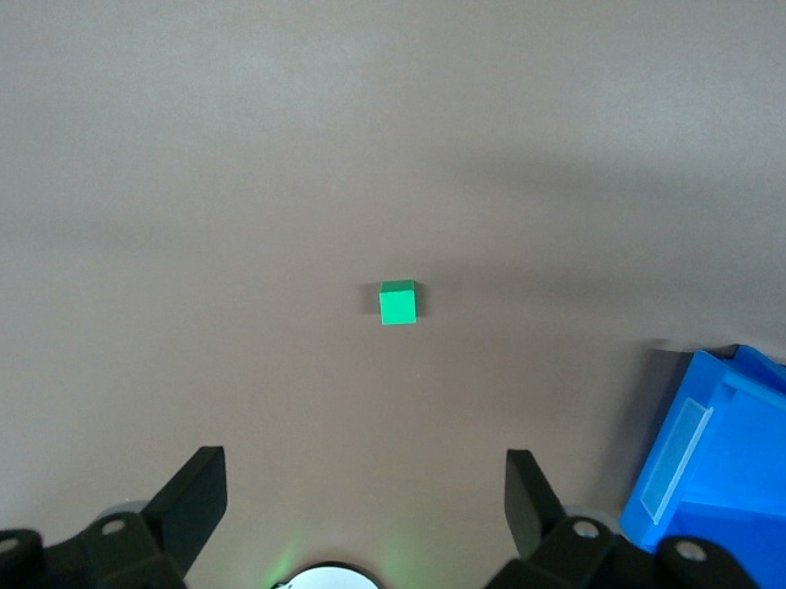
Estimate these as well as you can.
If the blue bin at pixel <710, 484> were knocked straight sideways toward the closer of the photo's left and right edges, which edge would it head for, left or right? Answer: Right
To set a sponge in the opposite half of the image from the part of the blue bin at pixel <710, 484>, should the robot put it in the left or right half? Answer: Left
